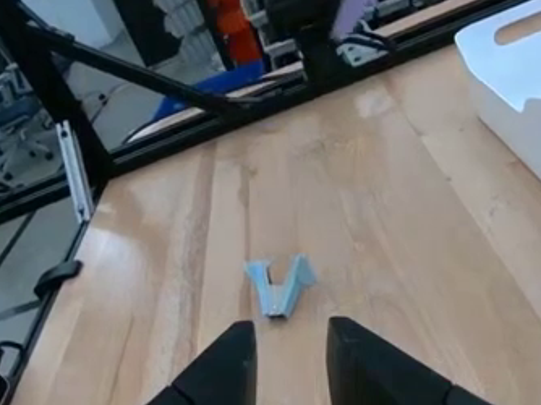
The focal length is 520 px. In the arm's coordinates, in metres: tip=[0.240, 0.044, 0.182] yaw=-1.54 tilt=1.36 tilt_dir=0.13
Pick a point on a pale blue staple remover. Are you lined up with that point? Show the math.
Pale blue staple remover: at (277, 295)
Going straight down, the gripper lands: below the picture
Gap right in the picture: about -0.057 m
Gap up in the picture: about 0.236 m
Picture right, in the arm's axes = (cos(yaw), sin(yaw)) = (cos(-1.54), sin(-1.54)) = (0.031, -1.000)
Picture up, in the arm's axes = (-sin(yaw), cos(yaw)) = (1.000, 0.031)
Move = gap right * picture right + gap up * picture up = -0.057 * (0.031, -1.000) + 0.236 * (1.000, 0.031) = (0.234, 0.064) m
New position = tip + move = (0.240, 0.044) + (0.234, 0.064) = (0.474, 0.108) m
Distance to move = sqrt(0.234^2 + 0.064^2) = 0.243 m
Lined up (within 0.02 m)? 0.243 >= 0.02, so no
